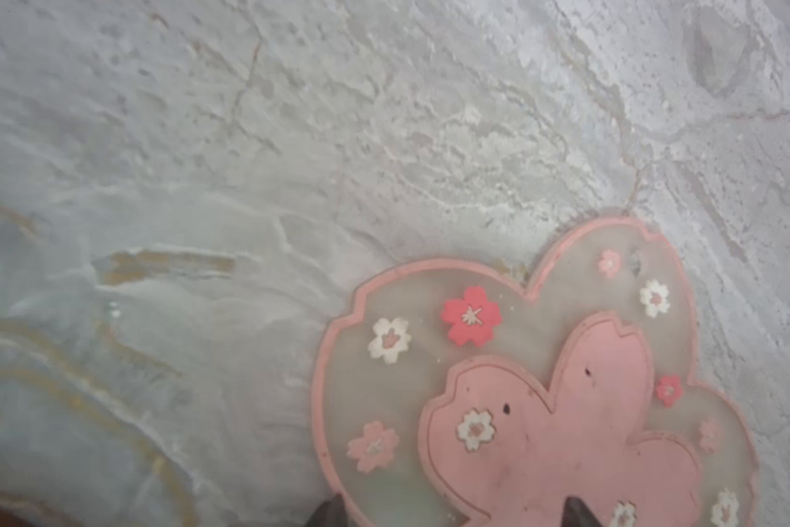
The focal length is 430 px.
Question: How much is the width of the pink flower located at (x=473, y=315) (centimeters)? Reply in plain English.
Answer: The pink flower located at (x=473, y=315) is roughly 1.5 centimeters across.

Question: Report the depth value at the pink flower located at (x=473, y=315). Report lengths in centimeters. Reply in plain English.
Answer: The pink flower located at (x=473, y=315) lies at roughly 11.2 centimeters from the camera.

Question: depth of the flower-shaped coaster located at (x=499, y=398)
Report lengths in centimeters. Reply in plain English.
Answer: The flower-shaped coaster located at (x=499, y=398) sits 11.4 centimeters from the camera.

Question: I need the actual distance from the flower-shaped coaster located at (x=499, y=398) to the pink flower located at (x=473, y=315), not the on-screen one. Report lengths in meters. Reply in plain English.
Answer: Straight-line distance, the flower-shaped coaster located at (x=499, y=398) to the pink flower located at (x=473, y=315): 0.022 meters.

